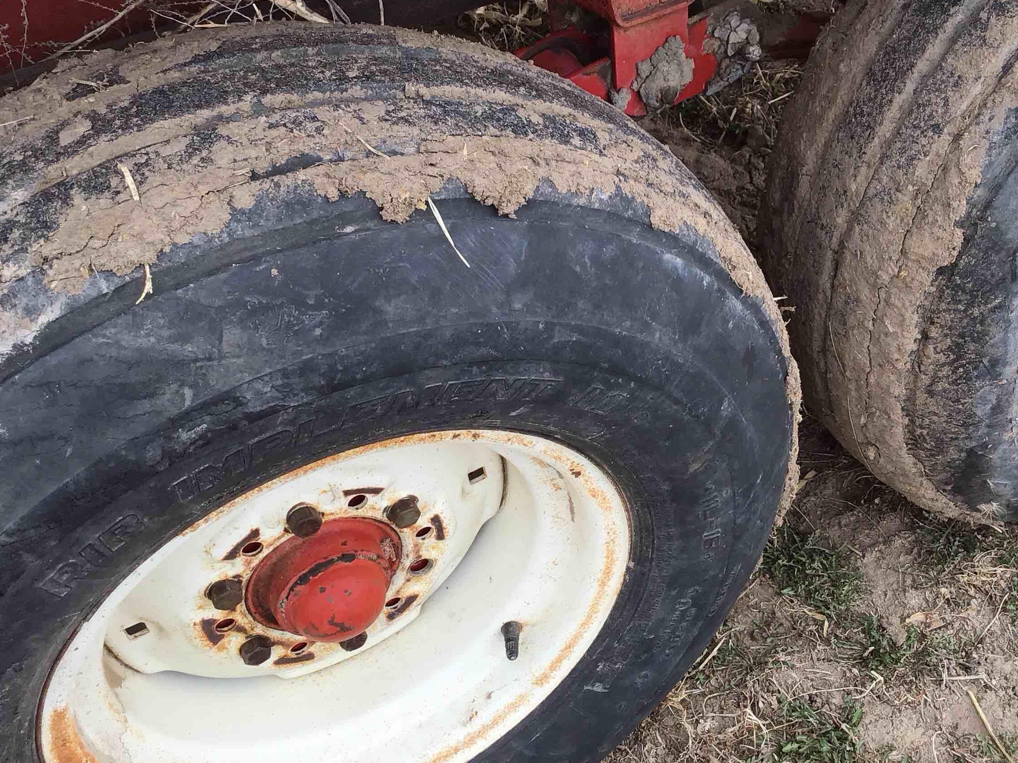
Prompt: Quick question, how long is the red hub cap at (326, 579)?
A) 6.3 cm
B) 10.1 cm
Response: B) 10.1 cm

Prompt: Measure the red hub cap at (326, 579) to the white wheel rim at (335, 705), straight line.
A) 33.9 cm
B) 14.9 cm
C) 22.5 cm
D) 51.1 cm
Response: B) 14.9 cm

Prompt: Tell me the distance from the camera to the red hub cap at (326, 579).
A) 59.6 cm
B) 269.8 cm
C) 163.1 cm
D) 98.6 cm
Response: D) 98.6 cm

